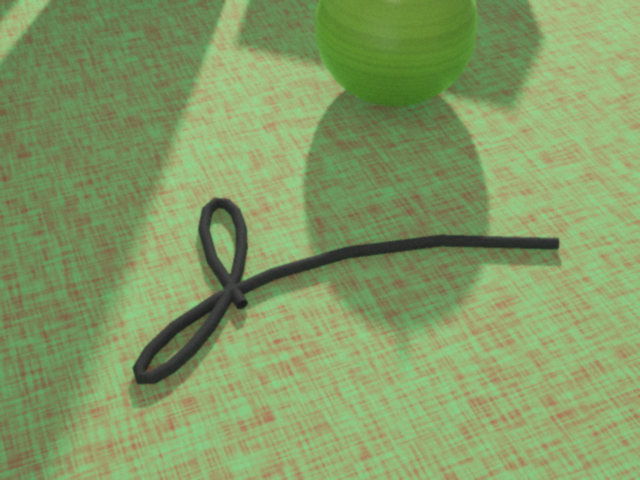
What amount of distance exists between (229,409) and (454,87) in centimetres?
21.0

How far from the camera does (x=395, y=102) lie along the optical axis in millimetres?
405

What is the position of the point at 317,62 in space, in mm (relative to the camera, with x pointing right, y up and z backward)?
(-1, 87, -451)

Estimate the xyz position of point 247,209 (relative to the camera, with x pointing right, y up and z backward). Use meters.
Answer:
(-0.029, 0.012, -0.371)

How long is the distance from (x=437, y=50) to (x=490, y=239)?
86mm

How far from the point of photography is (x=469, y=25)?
39.3 centimetres

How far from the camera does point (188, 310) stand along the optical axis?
12.79 inches

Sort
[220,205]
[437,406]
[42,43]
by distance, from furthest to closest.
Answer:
[42,43] → [220,205] → [437,406]

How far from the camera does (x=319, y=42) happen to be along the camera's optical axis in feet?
1.331

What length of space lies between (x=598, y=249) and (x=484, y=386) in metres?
0.085

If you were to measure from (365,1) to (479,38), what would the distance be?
110 millimetres

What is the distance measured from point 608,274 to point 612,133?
9.2cm

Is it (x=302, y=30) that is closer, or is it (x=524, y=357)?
(x=524, y=357)

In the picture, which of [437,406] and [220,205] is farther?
[220,205]

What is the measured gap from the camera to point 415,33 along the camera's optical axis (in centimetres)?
37.9

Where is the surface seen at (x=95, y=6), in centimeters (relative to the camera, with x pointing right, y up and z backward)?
(-11.8, 12.3, -48.7)

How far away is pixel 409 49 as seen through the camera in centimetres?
38.1

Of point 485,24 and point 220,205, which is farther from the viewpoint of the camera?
point 485,24

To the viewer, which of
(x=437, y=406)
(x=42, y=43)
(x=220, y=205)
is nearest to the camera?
(x=437, y=406)

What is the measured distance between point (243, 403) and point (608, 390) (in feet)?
0.397

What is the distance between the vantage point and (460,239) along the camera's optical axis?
0.354 metres

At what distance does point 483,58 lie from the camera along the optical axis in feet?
1.499

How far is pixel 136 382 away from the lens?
11.94 inches
